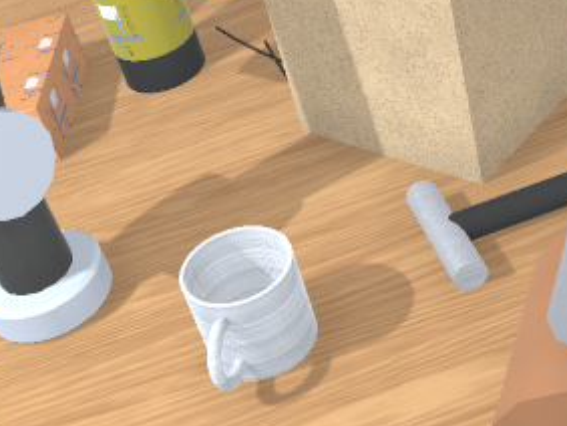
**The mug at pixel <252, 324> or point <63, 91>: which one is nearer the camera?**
the mug at pixel <252, 324>

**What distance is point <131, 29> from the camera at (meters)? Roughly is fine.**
around 1.10 m

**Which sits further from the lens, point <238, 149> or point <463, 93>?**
point <238, 149>

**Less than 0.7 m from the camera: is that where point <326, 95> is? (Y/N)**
N

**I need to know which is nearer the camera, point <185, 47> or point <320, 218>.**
point <320, 218>

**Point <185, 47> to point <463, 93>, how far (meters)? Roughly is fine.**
around 0.38 m

